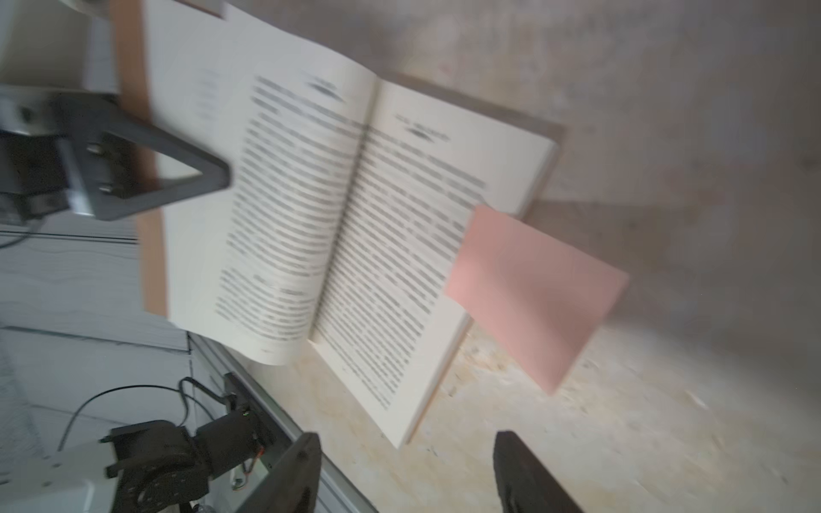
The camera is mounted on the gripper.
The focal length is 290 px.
Which half of the photo should I crop off to remove the pink sticky note, left or right?
right

Compared with the book, which side edge of the frame is the printed page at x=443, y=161 farther from, right or left?
left

Which side of the book would I tap, left or right as seen in the image, to move it farther from the printed page?
right

If this photo were printed across a two-page spread, which page would the pink sticky note be on, right or left?
right

Is `depth(the book) - depth(the pink sticky note)` negative or positive?
positive

